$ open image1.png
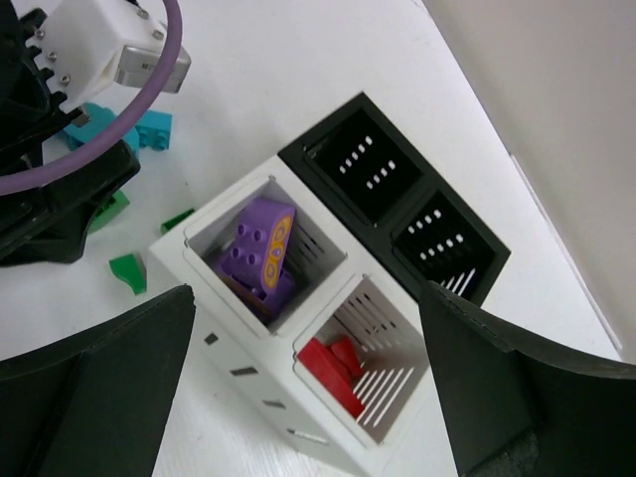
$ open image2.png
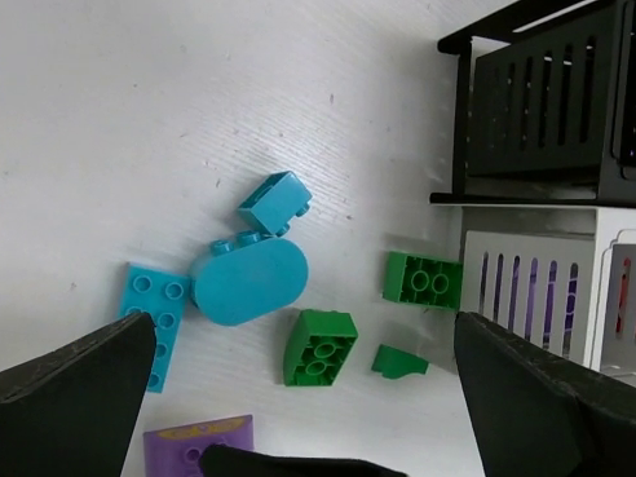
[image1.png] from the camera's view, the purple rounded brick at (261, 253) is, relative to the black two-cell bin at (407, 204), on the left.
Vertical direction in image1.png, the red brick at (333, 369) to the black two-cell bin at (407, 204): up.
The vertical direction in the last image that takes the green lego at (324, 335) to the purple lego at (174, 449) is down.
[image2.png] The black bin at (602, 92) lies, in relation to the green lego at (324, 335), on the right side of it in the image.
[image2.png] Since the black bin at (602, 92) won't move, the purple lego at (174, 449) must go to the right in the image to meet it.
